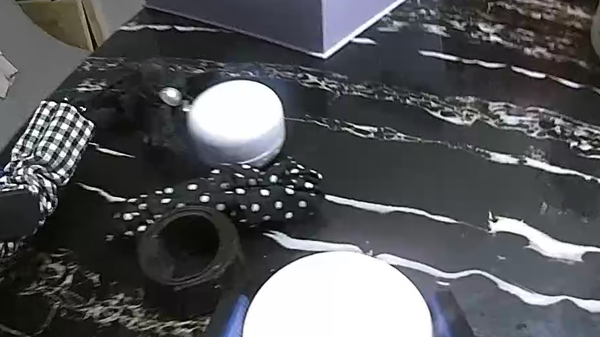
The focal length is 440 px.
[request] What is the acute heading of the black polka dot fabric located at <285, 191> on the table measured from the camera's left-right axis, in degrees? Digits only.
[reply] 9
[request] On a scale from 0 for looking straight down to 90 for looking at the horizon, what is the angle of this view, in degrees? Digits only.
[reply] 44
